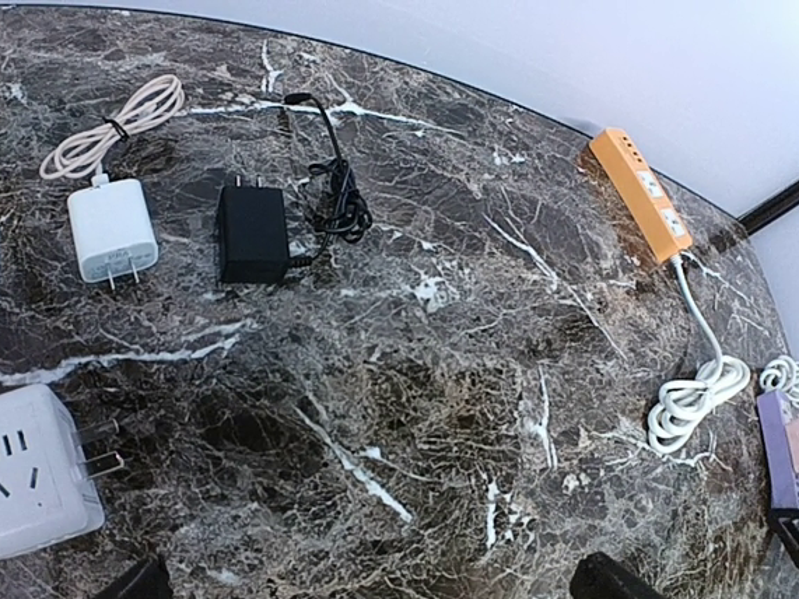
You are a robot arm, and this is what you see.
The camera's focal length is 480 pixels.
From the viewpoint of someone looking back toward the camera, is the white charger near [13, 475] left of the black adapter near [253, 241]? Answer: No.
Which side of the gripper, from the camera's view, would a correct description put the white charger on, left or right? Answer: Left.
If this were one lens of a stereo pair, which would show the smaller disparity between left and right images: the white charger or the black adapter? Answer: The black adapter.
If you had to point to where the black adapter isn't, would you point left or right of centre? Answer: Right.
